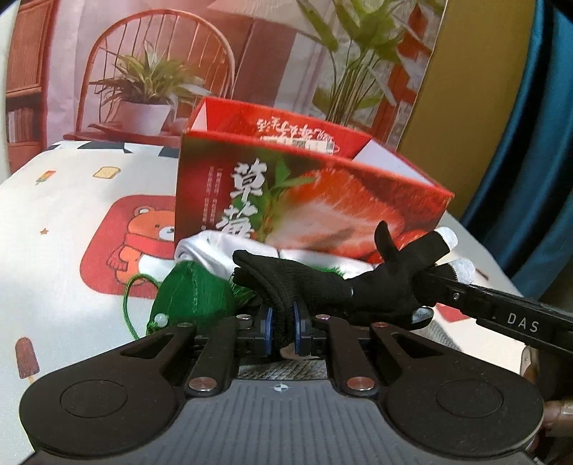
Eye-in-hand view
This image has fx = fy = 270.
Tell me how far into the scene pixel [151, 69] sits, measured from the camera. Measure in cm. ~49.8 cm.
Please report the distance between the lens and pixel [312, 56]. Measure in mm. ~551 mm.
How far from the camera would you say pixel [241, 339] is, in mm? ~90 mm.
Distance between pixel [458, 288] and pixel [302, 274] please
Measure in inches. ~4.8 in.
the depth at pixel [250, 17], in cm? ~46.5 cm.
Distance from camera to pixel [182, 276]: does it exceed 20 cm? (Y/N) N.
